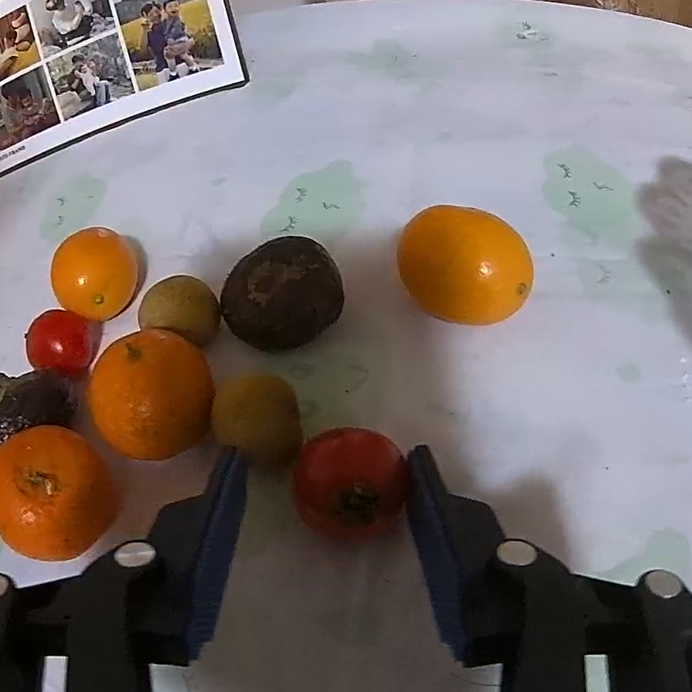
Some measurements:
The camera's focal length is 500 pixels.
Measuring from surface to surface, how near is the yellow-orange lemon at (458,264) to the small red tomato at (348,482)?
Around 1.9 inches
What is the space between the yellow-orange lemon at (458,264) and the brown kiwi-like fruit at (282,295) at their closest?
Around 0.7 inches
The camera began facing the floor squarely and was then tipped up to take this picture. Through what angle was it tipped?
Around 38 deg
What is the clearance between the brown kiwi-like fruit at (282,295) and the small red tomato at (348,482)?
Around 1.7 inches
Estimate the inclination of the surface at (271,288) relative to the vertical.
Around 75 deg
